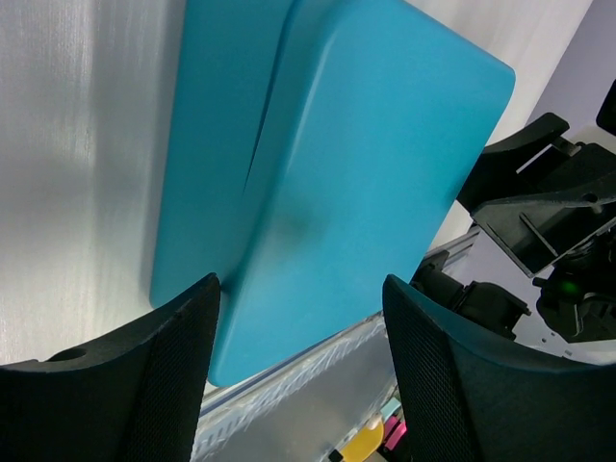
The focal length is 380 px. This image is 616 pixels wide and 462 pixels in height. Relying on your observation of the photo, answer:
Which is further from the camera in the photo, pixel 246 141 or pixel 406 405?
pixel 246 141

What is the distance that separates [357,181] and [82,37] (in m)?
0.11

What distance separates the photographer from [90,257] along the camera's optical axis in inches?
6.32

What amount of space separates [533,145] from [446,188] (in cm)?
8.9

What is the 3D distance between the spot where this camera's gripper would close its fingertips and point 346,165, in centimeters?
4.9

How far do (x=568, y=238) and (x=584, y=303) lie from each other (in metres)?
0.06

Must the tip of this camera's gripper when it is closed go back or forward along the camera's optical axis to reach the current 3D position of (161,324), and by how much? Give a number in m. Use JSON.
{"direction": "back", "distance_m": 0.058}

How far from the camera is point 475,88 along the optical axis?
0.19 meters

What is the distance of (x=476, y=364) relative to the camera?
0.221ft

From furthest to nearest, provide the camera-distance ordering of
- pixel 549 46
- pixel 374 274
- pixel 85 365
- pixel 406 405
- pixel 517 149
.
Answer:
pixel 549 46 > pixel 517 149 > pixel 374 274 > pixel 406 405 > pixel 85 365

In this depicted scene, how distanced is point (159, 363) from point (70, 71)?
0.10m

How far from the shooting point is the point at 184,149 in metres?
0.16

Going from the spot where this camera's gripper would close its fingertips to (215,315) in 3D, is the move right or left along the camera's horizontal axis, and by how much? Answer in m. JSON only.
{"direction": "left", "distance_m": 0.029}

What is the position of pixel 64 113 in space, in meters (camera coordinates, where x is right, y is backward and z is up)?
(-0.083, -0.127, 0.041)

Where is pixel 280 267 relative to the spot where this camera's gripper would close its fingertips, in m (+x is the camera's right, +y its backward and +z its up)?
(-0.008, -0.006, 0.004)

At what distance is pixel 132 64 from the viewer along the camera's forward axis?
0.442ft

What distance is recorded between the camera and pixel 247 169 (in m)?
0.14

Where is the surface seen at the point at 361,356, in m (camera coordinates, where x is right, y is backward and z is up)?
(0.082, -0.590, -0.193)

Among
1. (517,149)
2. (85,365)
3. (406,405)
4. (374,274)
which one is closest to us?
(85,365)

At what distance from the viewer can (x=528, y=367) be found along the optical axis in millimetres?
60

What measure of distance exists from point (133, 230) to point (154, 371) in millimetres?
106

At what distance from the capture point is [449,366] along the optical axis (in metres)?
0.08

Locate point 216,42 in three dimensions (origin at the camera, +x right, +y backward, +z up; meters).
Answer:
(-0.034, -0.136, 0.069)

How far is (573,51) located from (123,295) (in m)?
0.82

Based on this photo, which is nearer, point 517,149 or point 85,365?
point 85,365

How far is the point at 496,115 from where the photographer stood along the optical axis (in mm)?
229

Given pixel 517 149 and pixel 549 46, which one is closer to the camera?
pixel 517 149
